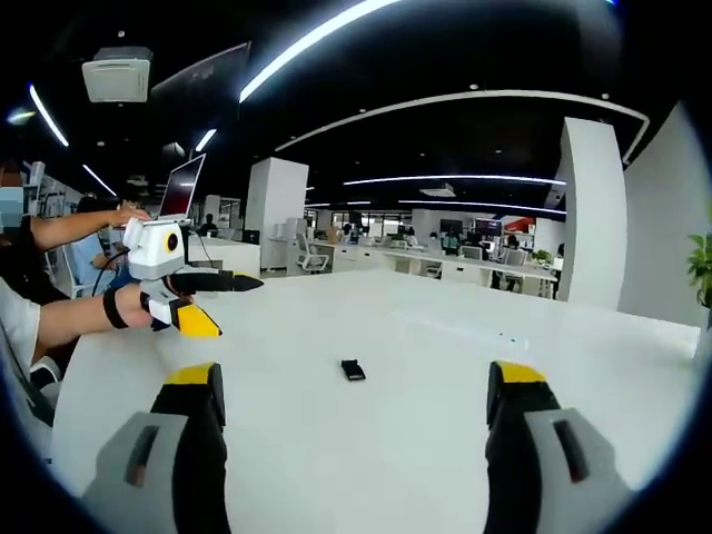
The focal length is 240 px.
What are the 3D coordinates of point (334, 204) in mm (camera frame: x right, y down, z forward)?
(-475, -1425, 5174)

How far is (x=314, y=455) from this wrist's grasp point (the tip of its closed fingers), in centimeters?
9.5

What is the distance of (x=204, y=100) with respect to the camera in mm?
2023

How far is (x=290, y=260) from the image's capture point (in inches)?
145.99

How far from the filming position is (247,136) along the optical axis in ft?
11.00

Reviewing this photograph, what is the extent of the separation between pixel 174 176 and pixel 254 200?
4096mm

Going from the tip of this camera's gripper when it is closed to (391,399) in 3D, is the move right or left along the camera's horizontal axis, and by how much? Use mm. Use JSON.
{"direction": "right", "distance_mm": 24}

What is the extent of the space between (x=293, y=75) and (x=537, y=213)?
5.22 m

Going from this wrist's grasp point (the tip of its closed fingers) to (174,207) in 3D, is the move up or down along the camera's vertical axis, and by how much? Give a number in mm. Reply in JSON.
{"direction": "up", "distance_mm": 273}

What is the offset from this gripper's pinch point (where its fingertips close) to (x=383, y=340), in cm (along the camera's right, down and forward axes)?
(3.1, 5.8, 21.8)

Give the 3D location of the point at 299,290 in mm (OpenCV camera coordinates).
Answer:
(-147, 63, 608)

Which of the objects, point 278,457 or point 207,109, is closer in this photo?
point 278,457

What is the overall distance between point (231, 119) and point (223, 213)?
8.744ft

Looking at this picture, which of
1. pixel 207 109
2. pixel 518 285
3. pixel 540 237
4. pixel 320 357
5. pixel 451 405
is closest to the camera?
pixel 451 405

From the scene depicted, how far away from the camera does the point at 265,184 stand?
13.708 ft

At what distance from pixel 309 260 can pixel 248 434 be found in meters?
3.19

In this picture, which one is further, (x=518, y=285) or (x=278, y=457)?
(x=518, y=285)

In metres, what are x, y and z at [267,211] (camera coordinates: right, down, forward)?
(-1.680, -1.058, 4.200)

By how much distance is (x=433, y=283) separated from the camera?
90.1 centimetres

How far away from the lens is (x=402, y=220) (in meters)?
4.80

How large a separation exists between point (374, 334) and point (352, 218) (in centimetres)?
486.2

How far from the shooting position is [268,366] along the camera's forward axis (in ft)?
0.81

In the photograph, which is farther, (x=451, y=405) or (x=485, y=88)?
(x=485, y=88)

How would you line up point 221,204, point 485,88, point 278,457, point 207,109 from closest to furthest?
1. point 278,457
2. point 485,88
3. point 207,109
4. point 221,204

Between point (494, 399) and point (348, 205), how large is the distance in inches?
205.31

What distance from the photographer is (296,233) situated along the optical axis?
366.1 cm

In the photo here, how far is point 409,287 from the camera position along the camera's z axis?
0.78 meters
